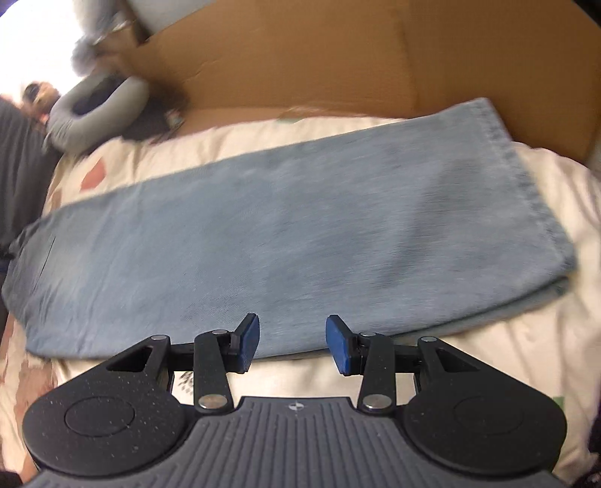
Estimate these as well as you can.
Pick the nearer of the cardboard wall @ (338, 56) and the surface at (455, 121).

the surface at (455, 121)

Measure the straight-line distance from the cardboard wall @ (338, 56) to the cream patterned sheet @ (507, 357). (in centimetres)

35.6 cm

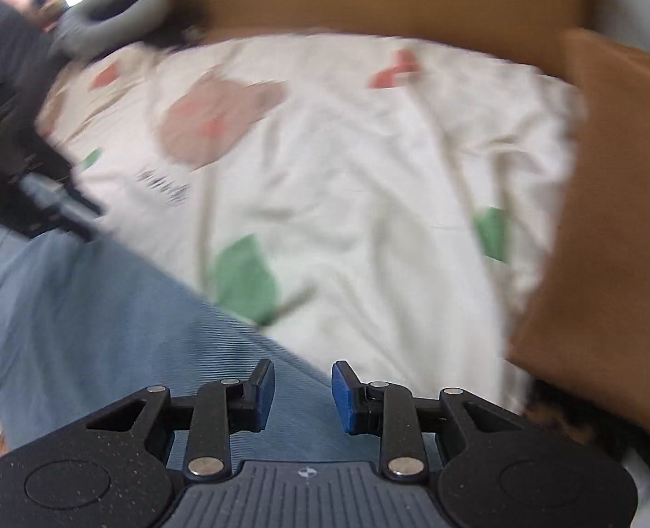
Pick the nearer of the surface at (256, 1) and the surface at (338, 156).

the surface at (338, 156)

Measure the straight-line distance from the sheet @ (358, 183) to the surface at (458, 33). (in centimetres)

27.8 cm

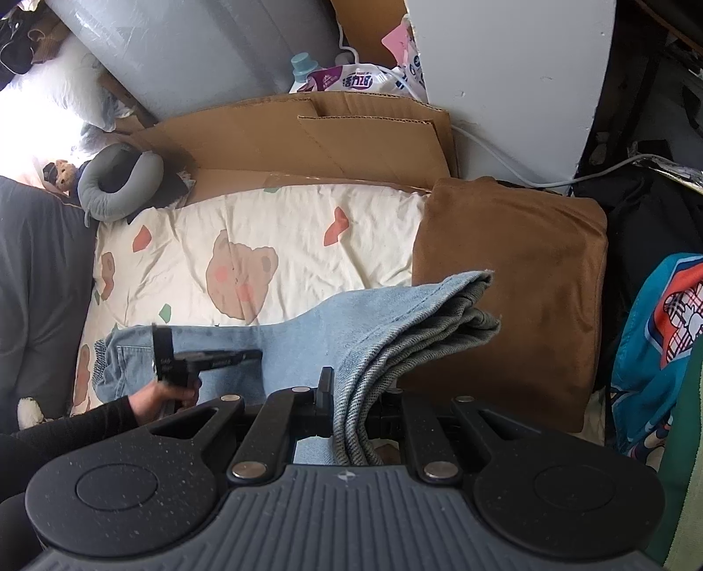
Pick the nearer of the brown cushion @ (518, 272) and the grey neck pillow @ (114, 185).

the brown cushion

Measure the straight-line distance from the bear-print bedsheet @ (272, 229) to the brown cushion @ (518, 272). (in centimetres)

46.9 cm

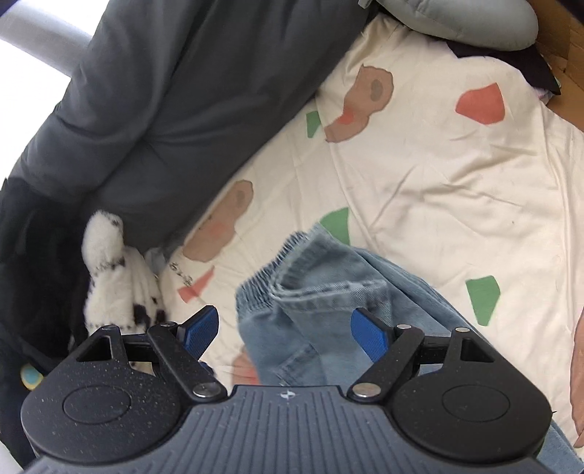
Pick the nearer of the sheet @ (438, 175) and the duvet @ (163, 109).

the sheet

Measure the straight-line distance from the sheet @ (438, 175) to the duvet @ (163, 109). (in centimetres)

41.3 cm

